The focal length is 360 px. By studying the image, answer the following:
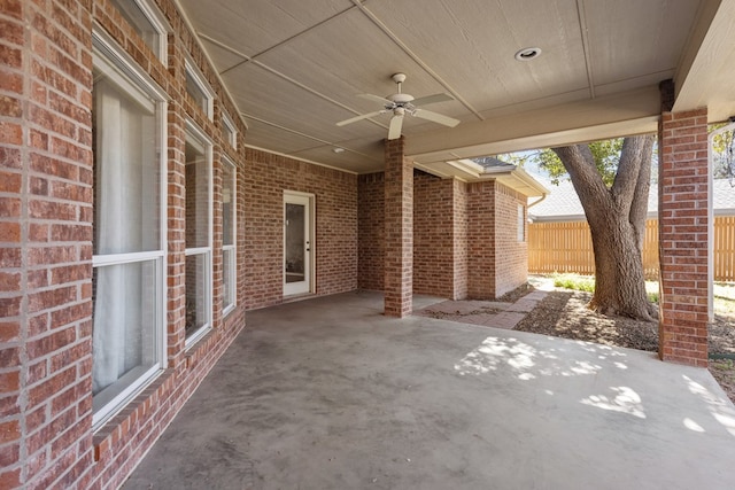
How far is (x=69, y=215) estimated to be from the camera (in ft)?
4.73

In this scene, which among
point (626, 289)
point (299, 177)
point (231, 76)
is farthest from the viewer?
point (299, 177)

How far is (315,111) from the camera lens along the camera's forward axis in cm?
452

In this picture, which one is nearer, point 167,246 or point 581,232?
point 167,246

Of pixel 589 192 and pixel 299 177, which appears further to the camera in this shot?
pixel 299 177

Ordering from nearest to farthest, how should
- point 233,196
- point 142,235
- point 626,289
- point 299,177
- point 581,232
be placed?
point 142,235 → point 233,196 → point 626,289 → point 299,177 → point 581,232

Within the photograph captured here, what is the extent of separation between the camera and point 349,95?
402cm

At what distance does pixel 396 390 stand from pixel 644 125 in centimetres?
389

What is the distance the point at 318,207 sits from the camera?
757 cm

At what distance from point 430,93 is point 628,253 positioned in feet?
14.3

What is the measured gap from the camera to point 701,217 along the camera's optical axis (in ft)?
11.1

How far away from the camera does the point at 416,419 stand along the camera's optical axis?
2467mm

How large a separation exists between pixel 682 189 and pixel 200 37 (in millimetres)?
4621

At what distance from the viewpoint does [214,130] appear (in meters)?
3.50

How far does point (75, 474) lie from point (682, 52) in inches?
191

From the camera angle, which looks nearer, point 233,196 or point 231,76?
point 231,76

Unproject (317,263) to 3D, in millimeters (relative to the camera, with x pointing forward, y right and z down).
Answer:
(7562, -1062, 391)

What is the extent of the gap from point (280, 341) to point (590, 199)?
17.4ft

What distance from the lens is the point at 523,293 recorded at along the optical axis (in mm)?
8438

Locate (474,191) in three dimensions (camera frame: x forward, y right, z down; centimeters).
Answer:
(793, 240, -120)

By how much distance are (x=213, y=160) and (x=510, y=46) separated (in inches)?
116

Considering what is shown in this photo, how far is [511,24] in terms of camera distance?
2.73m

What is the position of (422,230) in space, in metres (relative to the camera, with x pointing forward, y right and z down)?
(7.79, 1.19, -0.33)
